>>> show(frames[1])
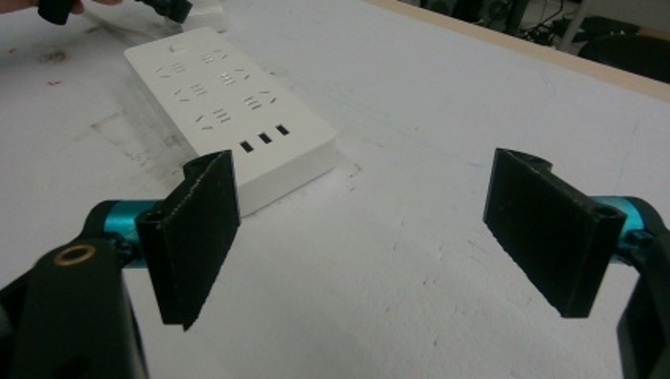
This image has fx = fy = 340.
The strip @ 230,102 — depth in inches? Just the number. 10.2
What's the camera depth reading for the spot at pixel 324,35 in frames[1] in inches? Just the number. 15.7
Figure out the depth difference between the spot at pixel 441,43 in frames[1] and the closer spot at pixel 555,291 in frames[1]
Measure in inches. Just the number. 12.0
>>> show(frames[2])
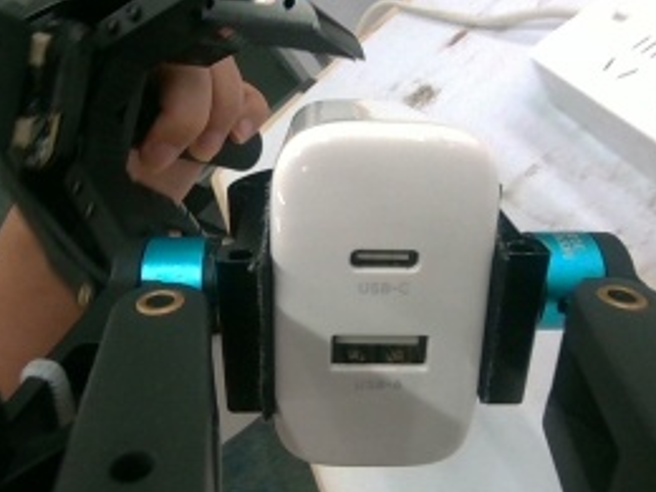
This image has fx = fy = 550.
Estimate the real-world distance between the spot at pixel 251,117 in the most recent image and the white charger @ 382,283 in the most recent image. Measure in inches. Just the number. 6.8
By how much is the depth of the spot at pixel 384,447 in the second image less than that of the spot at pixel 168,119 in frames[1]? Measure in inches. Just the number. 6.3
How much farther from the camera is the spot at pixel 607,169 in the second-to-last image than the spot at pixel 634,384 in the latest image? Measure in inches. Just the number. 7.7
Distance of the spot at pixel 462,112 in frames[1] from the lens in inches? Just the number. 11.9
